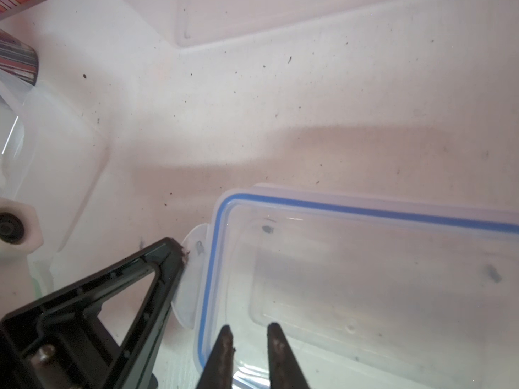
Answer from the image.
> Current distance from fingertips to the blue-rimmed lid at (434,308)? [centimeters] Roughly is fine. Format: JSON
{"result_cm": 10}
